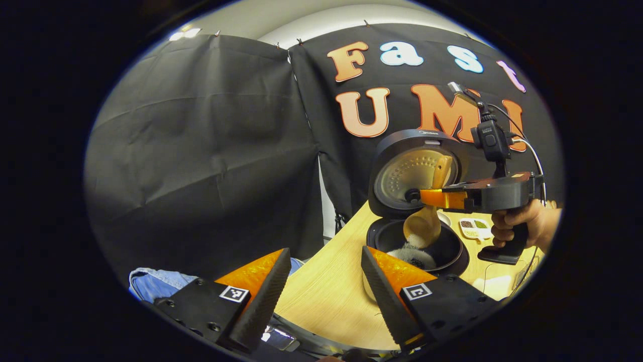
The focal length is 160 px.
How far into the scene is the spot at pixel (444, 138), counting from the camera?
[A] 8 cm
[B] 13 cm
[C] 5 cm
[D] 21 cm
D
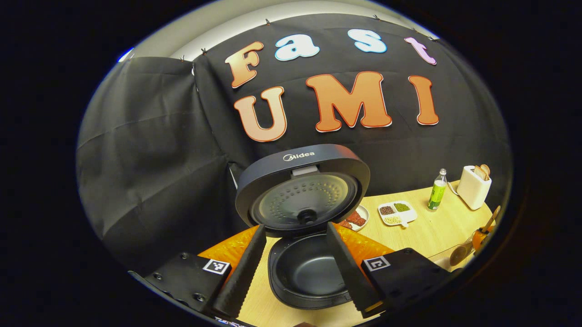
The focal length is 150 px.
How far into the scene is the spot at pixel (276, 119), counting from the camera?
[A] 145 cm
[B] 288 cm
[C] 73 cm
C
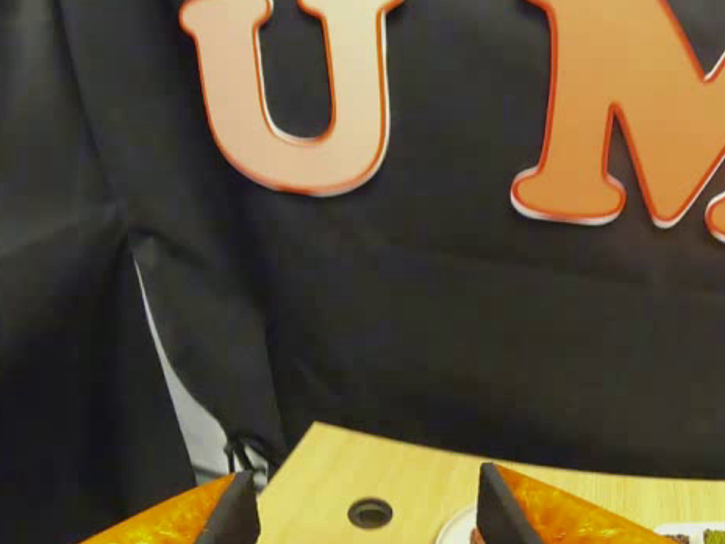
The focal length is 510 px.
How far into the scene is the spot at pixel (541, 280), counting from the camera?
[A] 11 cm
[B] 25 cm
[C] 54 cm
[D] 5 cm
C
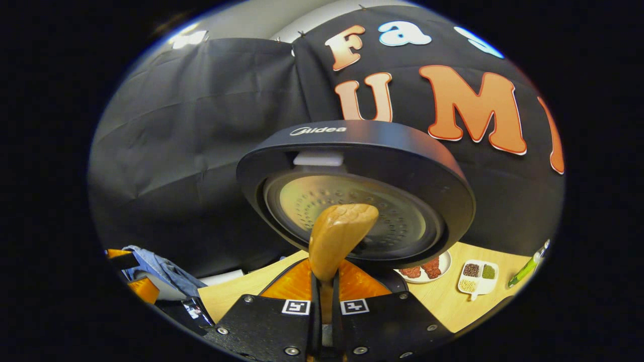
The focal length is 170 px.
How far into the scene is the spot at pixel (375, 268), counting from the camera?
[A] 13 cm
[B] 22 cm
B
